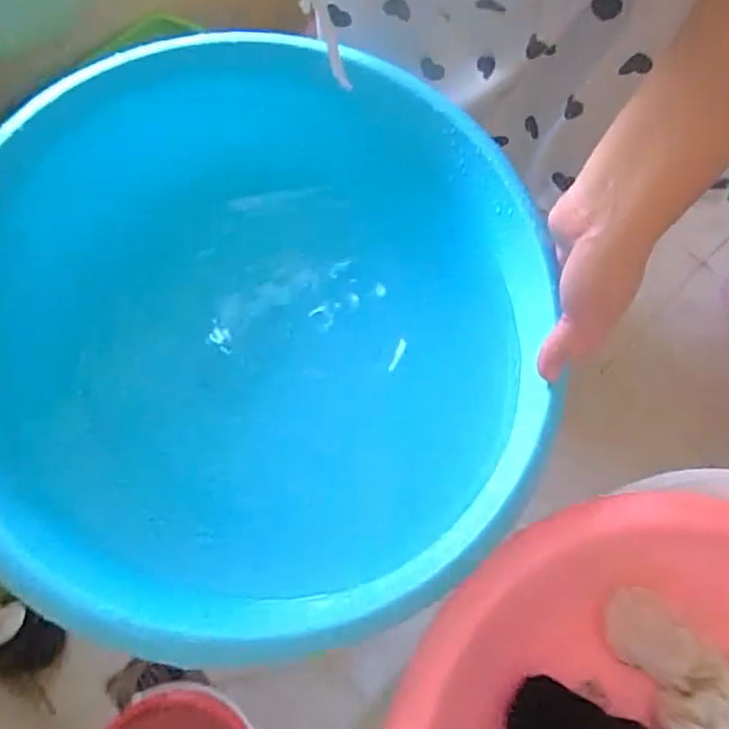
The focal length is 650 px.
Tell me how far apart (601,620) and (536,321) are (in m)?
0.253

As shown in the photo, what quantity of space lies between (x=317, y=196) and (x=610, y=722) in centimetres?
44.9

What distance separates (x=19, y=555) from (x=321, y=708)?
27.41 inches

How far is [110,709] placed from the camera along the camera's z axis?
3.227 feet

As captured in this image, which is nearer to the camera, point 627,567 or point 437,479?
point 437,479

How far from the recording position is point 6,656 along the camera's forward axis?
3.059 ft

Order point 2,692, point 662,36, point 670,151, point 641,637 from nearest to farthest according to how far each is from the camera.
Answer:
point 670,151 < point 662,36 < point 641,637 < point 2,692

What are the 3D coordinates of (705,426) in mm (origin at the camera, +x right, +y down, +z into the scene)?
(590, 105, 1106)

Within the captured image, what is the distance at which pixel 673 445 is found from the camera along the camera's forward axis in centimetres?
112.3

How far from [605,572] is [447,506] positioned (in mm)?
170

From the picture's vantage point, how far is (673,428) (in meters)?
1.129

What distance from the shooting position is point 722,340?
1127 mm

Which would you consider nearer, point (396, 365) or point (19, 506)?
point (19, 506)

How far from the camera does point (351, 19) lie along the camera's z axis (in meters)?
0.590

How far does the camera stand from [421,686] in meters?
0.419

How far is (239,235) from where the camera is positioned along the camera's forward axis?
517mm

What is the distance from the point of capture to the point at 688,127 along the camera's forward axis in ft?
1.077

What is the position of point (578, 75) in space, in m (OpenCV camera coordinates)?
(0.179, -0.242, 0.515)

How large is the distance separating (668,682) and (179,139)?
56.3cm

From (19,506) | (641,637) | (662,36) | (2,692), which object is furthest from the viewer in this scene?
(2,692)

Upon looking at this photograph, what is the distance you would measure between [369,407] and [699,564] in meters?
0.260

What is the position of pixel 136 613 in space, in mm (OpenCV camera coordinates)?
(-130, 141, 394)
